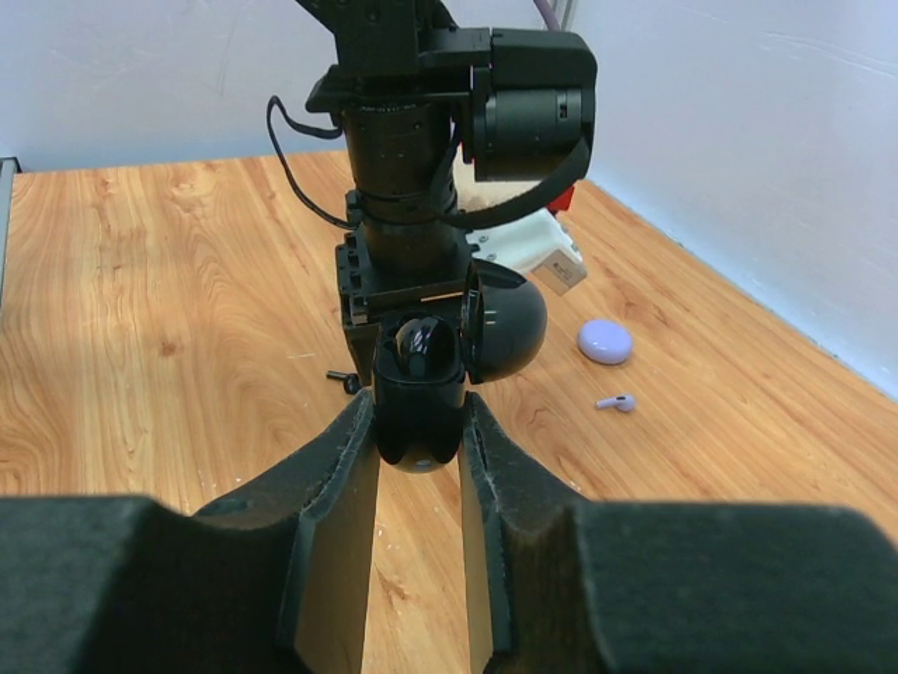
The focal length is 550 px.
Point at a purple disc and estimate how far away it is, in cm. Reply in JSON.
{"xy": [604, 340], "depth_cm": 48.9}
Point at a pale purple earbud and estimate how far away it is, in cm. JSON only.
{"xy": [625, 403], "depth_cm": 44.8}
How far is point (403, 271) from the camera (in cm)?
32.7
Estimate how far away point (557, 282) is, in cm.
35.6
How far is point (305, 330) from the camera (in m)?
0.475
